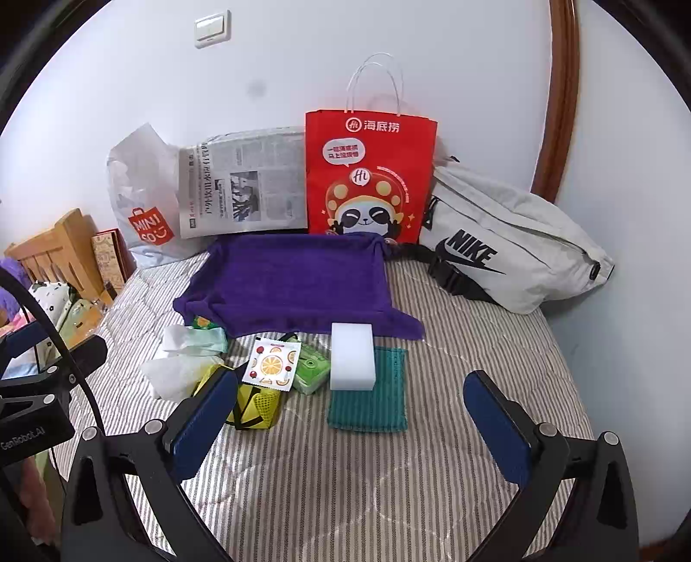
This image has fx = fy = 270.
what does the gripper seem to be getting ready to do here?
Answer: pick up or sort small items
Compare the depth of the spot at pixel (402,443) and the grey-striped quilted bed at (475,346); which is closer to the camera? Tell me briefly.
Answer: It looks like the spot at pixel (402,443) is nearer.
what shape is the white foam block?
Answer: a rectangular block
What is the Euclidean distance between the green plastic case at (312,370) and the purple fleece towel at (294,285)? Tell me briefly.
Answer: roughly 188 millimetres
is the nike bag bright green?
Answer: no, it's an off-white color.
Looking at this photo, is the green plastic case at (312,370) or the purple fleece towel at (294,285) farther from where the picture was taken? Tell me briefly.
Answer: My answer is the purple fleece towel.
